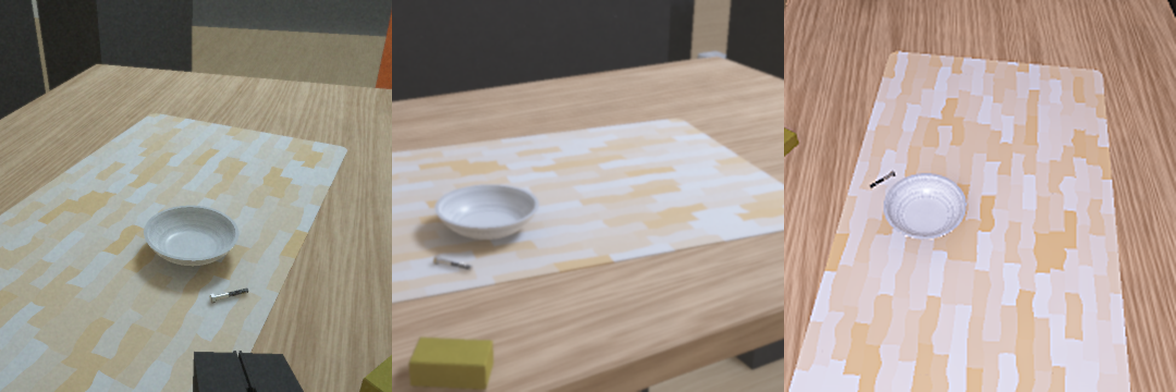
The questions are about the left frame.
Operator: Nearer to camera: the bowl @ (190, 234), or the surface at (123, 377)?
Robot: Going with the surface at (123, 377).
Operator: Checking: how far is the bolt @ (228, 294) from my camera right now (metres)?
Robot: 0.375 metres.
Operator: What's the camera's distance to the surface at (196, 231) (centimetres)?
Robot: 44.7 centimetres or so.
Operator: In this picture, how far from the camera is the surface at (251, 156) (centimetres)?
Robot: The depth is 59.5 centimetres.
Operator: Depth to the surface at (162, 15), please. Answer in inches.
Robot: The camera is 64.0 inches from the surface at (162, 15).
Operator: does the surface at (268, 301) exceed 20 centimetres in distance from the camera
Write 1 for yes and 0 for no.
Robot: 1
